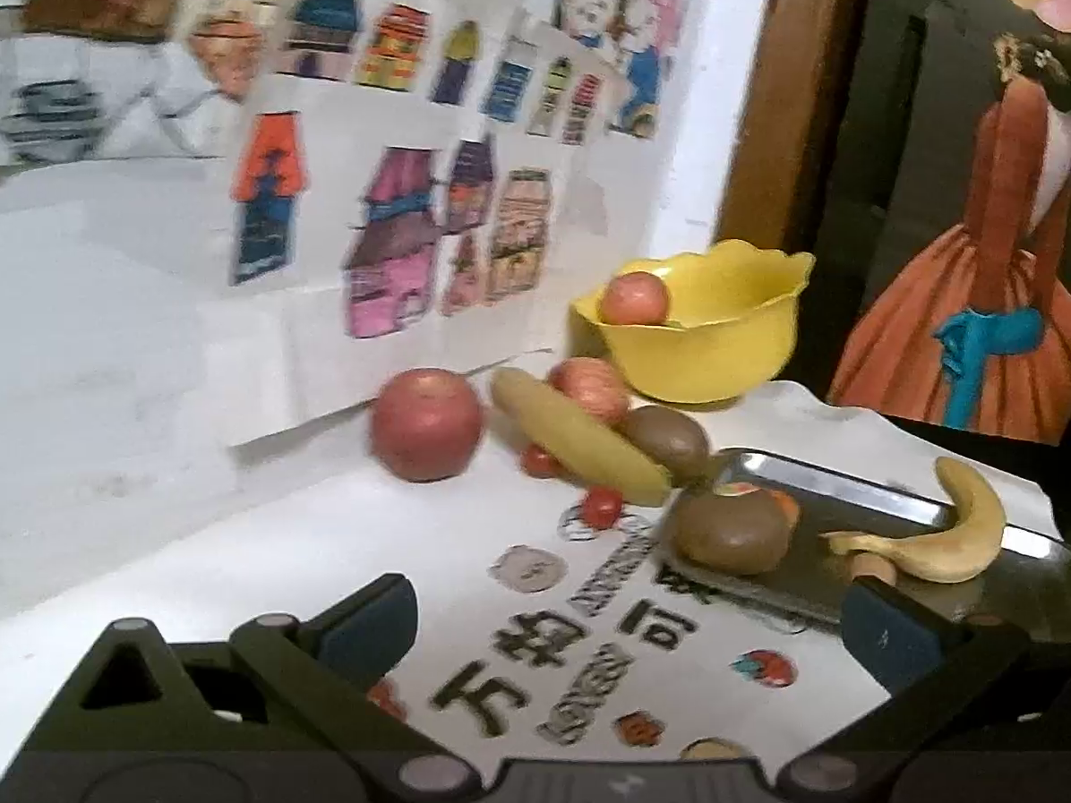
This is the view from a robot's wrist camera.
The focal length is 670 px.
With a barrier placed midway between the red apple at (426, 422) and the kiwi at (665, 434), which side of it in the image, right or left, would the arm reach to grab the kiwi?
right
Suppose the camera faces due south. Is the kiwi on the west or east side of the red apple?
west
